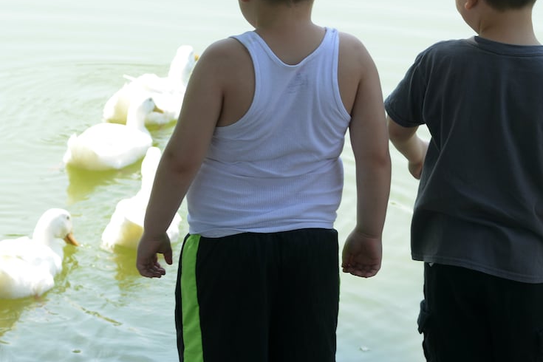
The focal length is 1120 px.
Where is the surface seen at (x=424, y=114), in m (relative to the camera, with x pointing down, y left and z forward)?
(-0.20, -0.47, 3.43)

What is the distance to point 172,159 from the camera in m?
2.91

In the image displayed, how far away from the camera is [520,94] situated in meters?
3.26

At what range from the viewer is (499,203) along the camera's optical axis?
3.31m

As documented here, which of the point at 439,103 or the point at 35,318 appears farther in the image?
the point at 35,318

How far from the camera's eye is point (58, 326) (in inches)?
257

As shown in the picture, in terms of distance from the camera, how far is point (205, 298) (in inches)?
117

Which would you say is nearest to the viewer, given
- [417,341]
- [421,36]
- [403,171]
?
[417,341]

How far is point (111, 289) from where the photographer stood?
7.10 meters

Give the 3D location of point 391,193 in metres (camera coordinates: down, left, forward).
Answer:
(0.09, -0.90, 8.43)

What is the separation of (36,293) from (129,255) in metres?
0.90

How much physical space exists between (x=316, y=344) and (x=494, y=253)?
0.64 m

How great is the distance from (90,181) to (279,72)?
20.1 ft

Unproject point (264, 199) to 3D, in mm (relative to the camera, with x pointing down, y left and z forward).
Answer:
(50, 20, 2979)

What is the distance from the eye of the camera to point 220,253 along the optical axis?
2954 millimetres

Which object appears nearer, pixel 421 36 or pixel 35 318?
pixel 35 318

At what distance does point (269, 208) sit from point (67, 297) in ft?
14.1

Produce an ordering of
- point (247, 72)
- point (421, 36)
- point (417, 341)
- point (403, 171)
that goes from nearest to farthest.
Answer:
point (247, 72)
point (417, 341)
point (403, 171)
point (421, 36)

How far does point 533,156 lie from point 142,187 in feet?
18.1

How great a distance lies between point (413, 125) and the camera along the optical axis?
348cm

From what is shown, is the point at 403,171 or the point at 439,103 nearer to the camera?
the point at 439,103

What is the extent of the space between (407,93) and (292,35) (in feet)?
2.07

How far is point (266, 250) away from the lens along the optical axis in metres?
2.95
